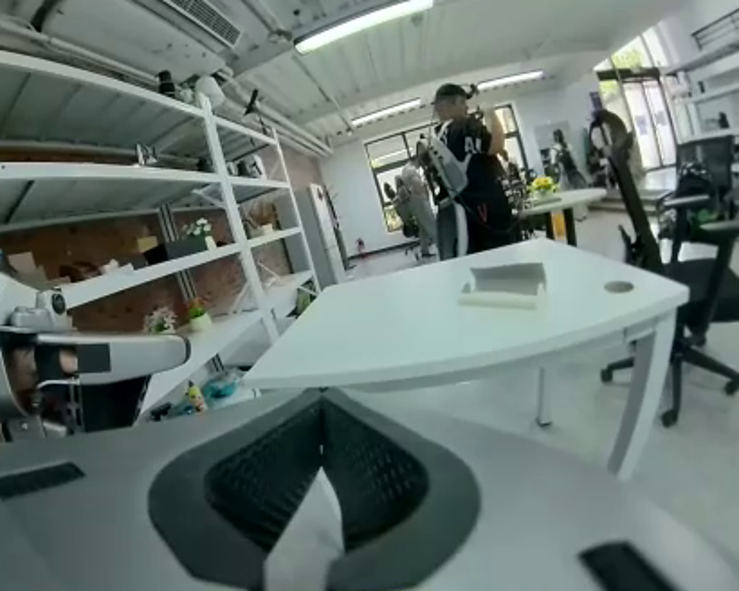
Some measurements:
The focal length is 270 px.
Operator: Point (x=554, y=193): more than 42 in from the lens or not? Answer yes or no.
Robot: yes
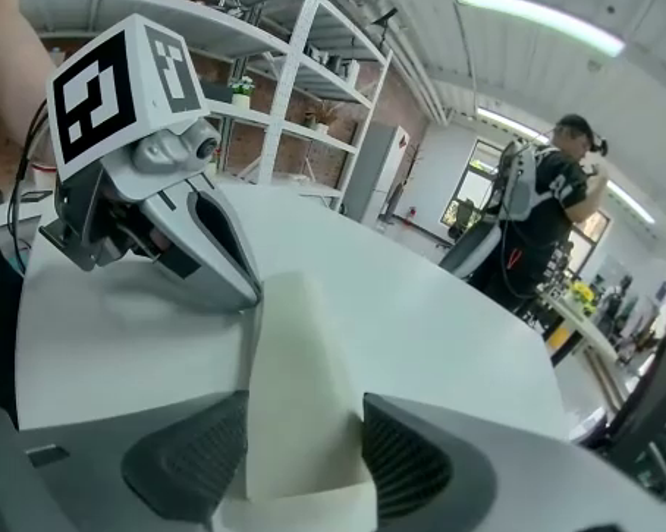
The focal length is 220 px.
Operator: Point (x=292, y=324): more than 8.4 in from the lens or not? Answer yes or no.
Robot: no
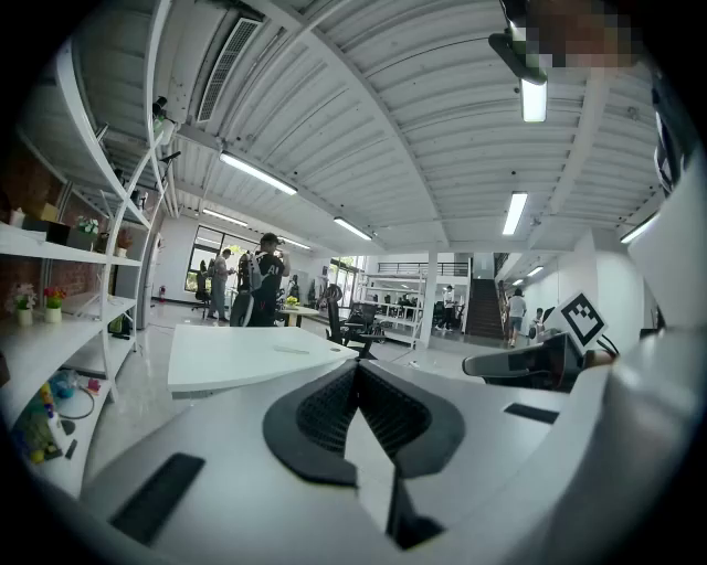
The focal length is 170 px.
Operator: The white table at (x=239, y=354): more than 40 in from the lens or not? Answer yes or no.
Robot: no
